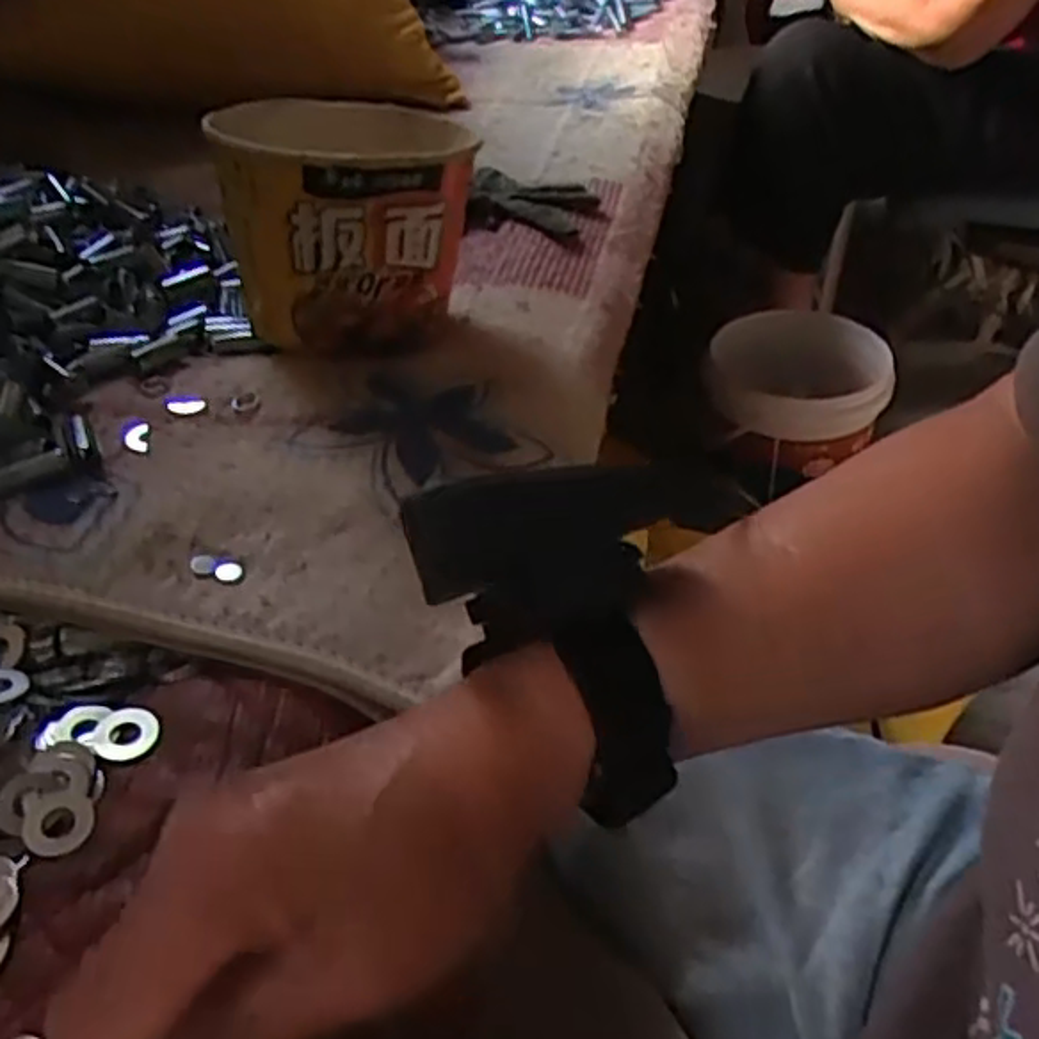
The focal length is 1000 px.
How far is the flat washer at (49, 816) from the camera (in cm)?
32.0
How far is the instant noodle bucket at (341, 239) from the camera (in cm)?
55.2
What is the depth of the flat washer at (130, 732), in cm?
34.7
